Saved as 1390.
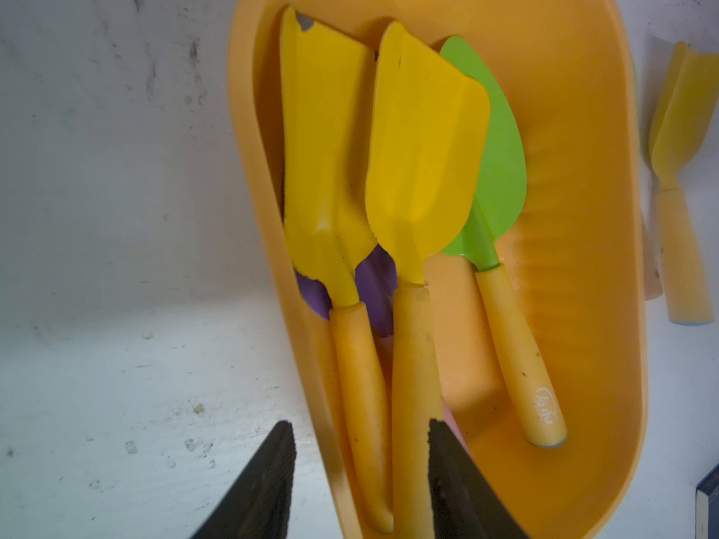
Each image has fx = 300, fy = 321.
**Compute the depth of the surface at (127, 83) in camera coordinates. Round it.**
Approximately 0.12 m.

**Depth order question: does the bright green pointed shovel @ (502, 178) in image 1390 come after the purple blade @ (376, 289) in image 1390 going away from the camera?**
Yes.

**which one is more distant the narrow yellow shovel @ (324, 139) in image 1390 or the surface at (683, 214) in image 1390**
The surface at (683, 214) in image 1390.

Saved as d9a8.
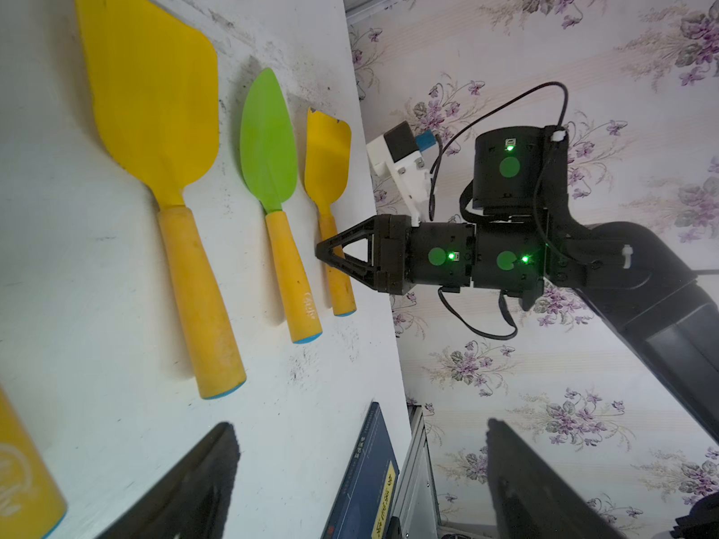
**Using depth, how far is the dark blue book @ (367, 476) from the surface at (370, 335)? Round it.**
Approximately 0.16 m.

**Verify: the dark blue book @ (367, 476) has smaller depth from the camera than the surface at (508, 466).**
No.

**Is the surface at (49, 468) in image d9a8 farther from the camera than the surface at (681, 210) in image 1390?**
No.

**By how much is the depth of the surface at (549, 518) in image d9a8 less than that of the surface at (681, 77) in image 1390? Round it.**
0.16 m.

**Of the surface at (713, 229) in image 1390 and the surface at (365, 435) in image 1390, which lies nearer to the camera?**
The surface at (365, 435) in image 1390.

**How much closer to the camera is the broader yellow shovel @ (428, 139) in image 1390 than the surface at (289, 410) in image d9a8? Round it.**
0.13 m.

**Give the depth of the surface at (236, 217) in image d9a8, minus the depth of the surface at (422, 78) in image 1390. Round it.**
0.10 m.

